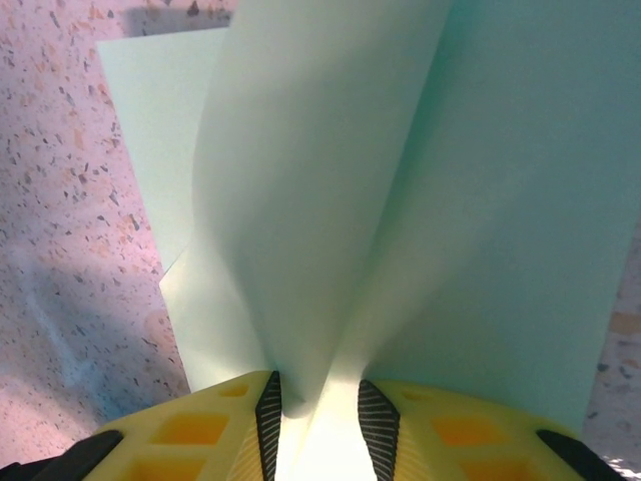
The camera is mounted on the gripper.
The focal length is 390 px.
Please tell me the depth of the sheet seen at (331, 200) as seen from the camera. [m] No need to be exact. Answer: 0.07
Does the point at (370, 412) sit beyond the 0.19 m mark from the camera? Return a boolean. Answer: false
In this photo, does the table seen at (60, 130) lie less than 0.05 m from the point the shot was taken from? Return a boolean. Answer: false
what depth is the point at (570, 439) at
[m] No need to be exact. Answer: 0.06
